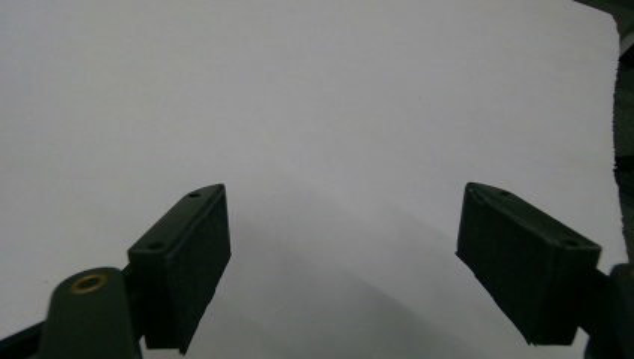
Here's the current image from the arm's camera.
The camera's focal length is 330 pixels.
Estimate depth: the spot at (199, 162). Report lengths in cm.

about 15.6 centimetres

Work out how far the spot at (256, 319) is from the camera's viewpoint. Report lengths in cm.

about 11.8 centimetres

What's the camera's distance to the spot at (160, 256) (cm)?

about 6.1 centimetres

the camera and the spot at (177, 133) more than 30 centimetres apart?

no

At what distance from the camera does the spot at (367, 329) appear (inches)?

about 4.8 inches

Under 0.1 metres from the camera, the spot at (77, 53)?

no

